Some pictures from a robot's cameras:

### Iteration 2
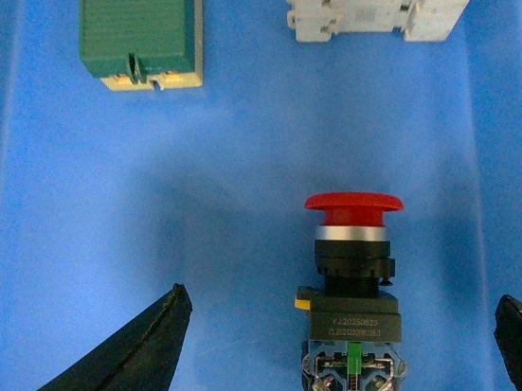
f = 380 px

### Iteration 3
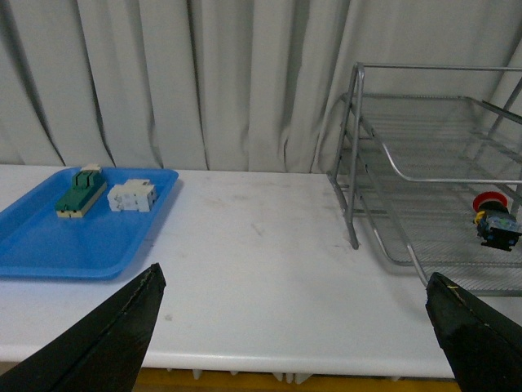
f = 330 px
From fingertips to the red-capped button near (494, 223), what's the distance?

15.3 inches

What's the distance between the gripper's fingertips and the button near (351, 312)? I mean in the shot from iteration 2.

1.2 inches

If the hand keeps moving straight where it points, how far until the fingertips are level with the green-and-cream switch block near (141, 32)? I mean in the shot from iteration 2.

3.6 inches

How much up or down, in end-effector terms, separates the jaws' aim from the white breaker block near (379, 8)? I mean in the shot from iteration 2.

up: 2.5 inches

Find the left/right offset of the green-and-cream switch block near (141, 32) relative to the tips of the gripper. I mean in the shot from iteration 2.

left: 2.9 inches

